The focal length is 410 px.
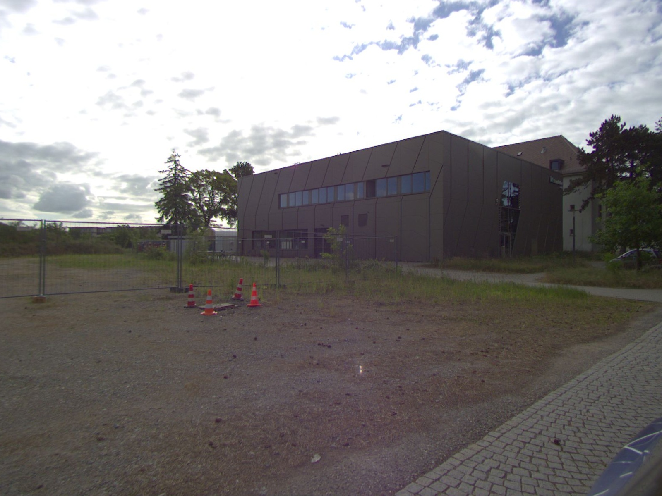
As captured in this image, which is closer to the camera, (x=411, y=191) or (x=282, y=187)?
(x=411, y=191)

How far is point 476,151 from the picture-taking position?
3560 centimetres

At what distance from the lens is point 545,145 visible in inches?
2718

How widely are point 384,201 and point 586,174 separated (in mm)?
35809

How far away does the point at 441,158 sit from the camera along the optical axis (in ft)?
105

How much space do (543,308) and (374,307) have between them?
4263mm

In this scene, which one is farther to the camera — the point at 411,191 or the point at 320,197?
the point at 320,197

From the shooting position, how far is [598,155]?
54.9 m

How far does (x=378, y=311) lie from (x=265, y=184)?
41.3 meters

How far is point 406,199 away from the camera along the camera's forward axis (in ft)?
113

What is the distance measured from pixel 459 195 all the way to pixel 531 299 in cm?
2271

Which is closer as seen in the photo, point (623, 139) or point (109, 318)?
point (109, 318)

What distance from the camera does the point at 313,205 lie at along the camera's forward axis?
4244cm

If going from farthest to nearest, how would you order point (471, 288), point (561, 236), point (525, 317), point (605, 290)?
point (561, 236), point (605, 290), point (471, 288), point (525, 317)

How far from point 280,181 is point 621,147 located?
136 feet

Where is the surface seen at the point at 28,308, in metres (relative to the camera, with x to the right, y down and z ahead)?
(-6.56, 1.28, 8.56)

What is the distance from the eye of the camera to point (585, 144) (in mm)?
55686

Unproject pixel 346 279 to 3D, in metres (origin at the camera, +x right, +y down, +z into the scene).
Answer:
(0.62, 1.21, 16.50)

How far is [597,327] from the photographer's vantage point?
8.18 m

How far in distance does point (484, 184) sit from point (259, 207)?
25.6m

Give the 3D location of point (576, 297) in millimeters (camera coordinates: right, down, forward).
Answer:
(7001, 1356, 12206)

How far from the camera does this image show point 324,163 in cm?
4124

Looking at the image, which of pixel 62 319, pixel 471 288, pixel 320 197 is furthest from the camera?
pixel 320 197
